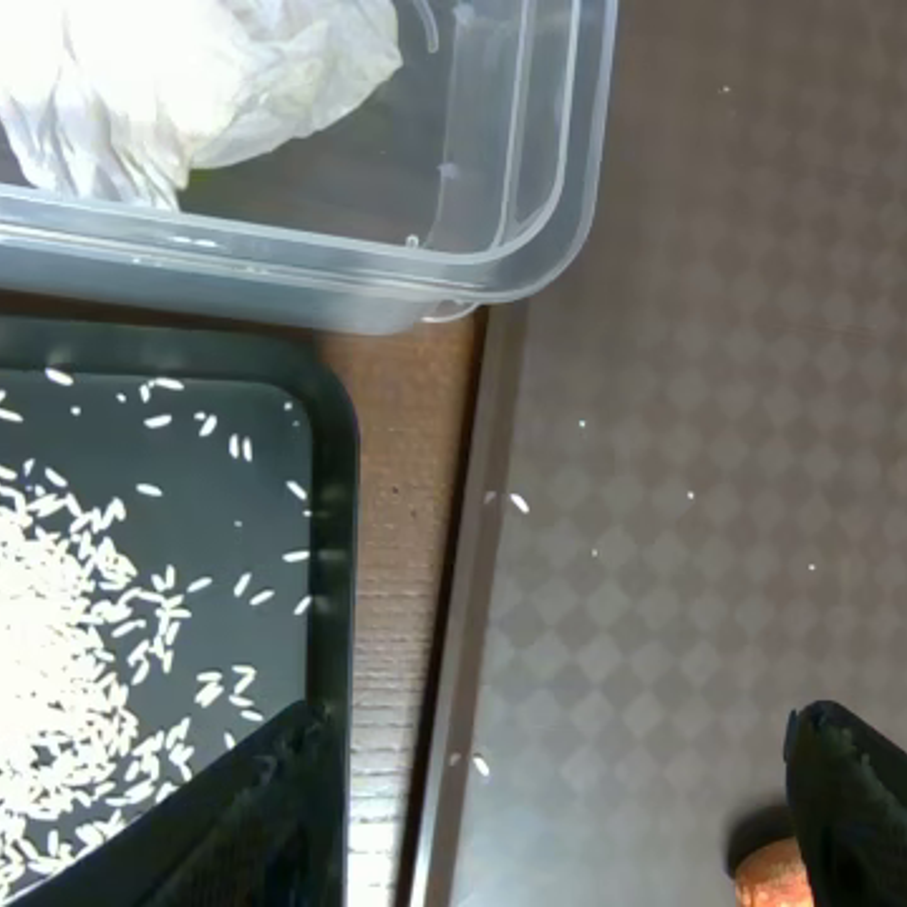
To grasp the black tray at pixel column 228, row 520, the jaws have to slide left.
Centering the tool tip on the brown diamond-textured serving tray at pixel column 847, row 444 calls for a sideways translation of 100 mm to the right.
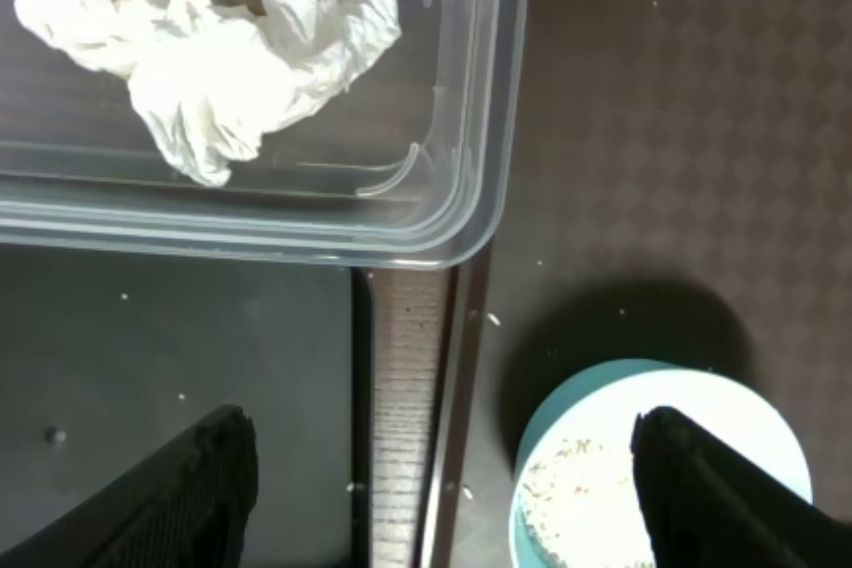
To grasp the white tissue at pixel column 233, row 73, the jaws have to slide left.
